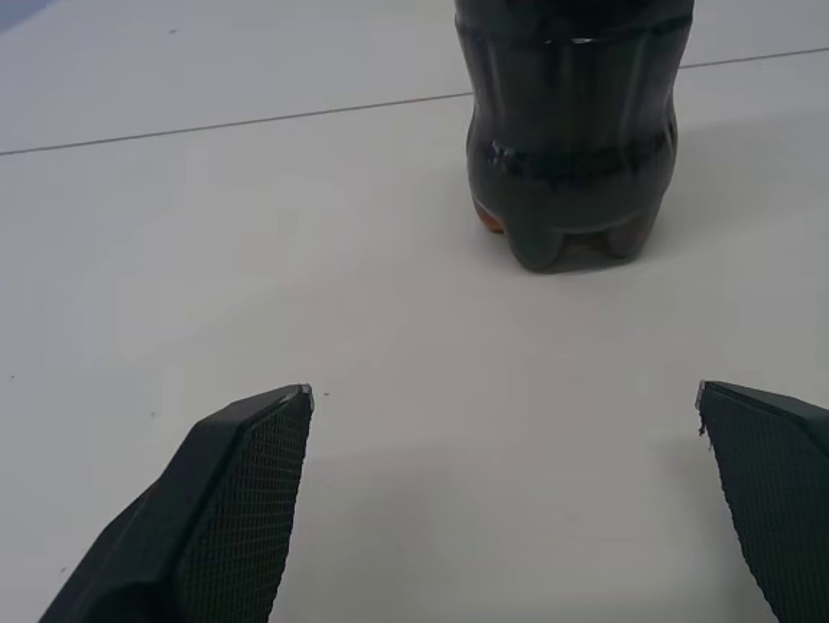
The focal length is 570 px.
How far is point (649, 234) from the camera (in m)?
0.165
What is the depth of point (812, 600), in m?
0.069
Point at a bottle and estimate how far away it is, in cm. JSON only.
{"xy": [572, 133], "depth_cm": 13.3}
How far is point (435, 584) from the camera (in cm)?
10.8
